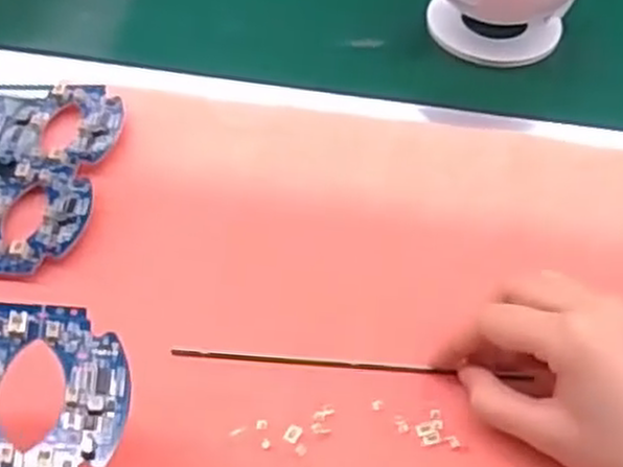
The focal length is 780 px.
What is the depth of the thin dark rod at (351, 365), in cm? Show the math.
Endpoints: (170, 352), (533, 377)
Physical span ≈ 17.3 cm
Span in pixels = √((533 - 170)² + (377 - 352)²) = 364 px
Distance from the camera = focal length × physical span / span in pixels = 780 × 17.3 / 364 = 37.1 cm
